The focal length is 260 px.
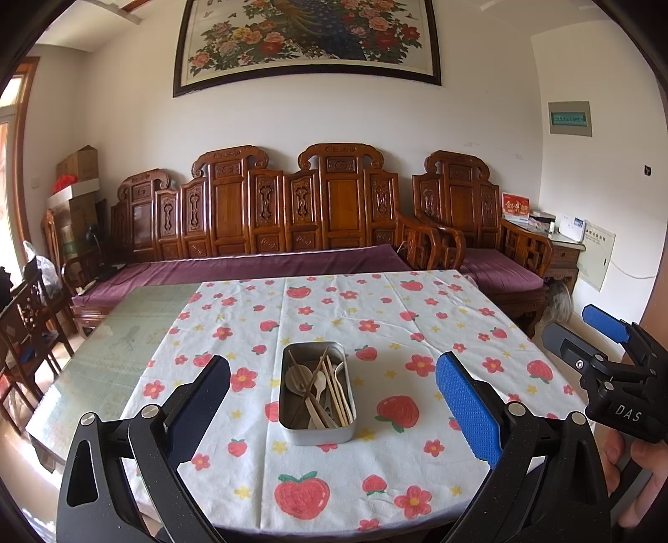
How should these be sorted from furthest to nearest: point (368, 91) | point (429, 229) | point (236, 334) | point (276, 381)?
point (368, 91) → point (429, 229) → point (236, 334) → point (276, 381)

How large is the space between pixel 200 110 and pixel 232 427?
175.8 cm

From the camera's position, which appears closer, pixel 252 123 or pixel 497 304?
pixel 497 304

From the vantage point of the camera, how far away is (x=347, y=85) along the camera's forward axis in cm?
124.0

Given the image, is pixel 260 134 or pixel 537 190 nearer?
pixel 260 134

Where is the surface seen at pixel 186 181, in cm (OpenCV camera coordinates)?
(-98.1, -68.8, 140.9)

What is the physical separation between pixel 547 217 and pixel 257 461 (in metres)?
2.230

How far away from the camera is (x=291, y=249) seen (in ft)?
4.996

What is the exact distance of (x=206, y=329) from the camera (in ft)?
2.085

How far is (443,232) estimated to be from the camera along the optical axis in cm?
113.3

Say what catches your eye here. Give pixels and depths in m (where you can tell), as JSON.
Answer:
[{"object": "carved wooden sofa", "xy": [292, 216], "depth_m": 1.480}, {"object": "strawberry-print tablecloth", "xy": [376, 326], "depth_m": 0.650}, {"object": "grey metal tin", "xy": [317, 430]}]

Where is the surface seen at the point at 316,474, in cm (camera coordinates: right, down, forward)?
(-2.6, 28.5, 30.7)

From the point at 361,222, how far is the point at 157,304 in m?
1.182

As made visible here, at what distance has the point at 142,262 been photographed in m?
1.453

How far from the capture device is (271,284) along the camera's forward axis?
0.879m

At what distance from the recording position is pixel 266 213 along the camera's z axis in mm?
1466

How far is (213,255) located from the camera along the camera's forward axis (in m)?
1.495

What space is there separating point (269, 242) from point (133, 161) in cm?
126.6
